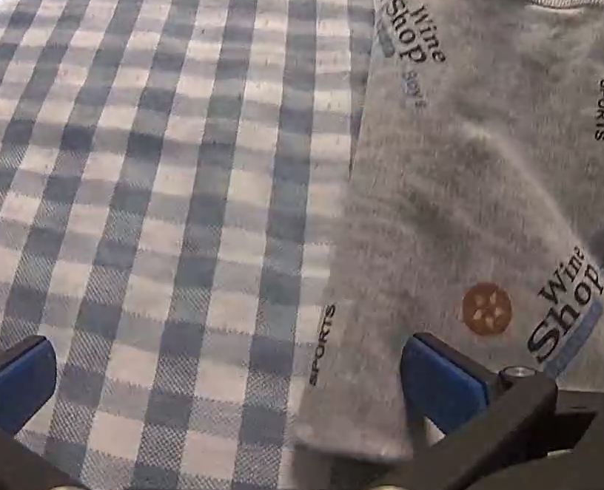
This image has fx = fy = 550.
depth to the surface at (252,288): 18.5 cm.
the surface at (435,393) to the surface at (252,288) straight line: 7.7 cm.
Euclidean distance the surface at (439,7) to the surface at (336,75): 5.6 cm.
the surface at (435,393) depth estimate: 13.1 cm.
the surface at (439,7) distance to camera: 20.3 cm.
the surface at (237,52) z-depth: 23.9 cm.
